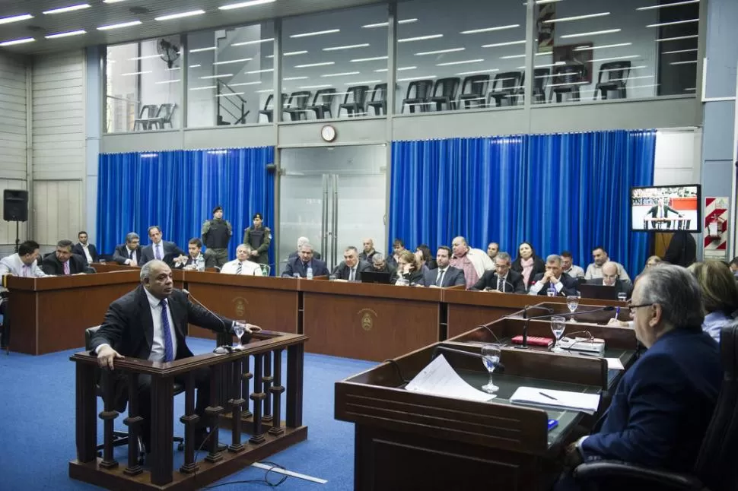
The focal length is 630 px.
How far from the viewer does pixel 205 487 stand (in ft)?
10.9

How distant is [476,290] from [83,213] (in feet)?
31.5

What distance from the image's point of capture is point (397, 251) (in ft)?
27.1

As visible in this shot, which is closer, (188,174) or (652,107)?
(652,107)

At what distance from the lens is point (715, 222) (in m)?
7.16

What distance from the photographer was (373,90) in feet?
34.2

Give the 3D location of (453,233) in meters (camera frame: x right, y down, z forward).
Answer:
(1.23, -0.17, 9.18)

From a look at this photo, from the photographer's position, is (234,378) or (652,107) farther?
(652,107)

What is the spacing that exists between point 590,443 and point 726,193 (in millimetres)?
6358

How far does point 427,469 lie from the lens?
2092 mm

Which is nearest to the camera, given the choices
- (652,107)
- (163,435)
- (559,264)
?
(163,435)

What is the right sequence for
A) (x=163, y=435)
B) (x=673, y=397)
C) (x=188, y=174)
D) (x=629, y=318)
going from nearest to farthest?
(x=673, y=397)
(x=163, y=435)
(x=629, y=318)
(x=188, y=174)

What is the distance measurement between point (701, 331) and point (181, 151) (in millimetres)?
10751

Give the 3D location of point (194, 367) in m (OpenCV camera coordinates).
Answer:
(-0.90, 0.63, 3.24)

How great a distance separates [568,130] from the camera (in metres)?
8.47

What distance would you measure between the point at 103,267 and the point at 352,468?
605 centimetres

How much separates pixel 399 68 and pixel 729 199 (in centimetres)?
521

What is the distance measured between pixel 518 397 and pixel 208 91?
34.5 feet

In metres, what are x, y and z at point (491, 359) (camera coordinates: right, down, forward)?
(0.51, 0.47, 2.59)

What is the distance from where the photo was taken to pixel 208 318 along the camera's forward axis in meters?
3.94

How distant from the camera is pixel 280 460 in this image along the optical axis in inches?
149

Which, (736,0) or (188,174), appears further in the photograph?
(188,174)

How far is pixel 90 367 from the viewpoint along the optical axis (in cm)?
341
